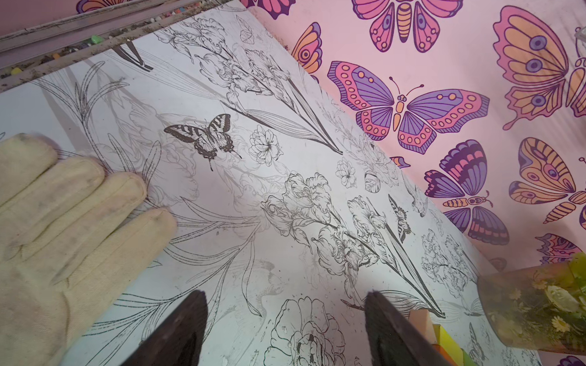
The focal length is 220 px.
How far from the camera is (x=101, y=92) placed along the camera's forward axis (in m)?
0.224

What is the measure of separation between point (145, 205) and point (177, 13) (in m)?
0.315

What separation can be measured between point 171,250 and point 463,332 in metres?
0.535

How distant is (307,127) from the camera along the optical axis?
41.3 centimetres

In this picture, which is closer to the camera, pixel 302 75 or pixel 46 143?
pixel 46 143

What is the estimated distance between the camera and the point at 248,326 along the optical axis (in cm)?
21.9

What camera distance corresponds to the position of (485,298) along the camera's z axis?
547mm

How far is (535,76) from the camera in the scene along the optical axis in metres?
0.411

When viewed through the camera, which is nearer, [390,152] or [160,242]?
[160,242]

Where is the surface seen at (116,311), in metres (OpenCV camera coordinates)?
(-0.131, 0.090, 0.167)

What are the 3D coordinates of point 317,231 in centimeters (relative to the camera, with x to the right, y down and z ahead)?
(3.4, 6.4, 32.3)

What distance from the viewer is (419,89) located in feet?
1.571

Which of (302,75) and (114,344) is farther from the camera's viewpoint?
(302,75)

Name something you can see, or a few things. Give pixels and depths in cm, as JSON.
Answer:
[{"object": "cream glove", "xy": [47, 240], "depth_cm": 15.3}, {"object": "tan triangle", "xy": [420, 319], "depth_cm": 35.2}]

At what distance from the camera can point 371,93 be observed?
1.678ft

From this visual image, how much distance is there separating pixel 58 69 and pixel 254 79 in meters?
0.243

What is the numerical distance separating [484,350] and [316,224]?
445 millimetres

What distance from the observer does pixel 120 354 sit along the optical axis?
161 mm
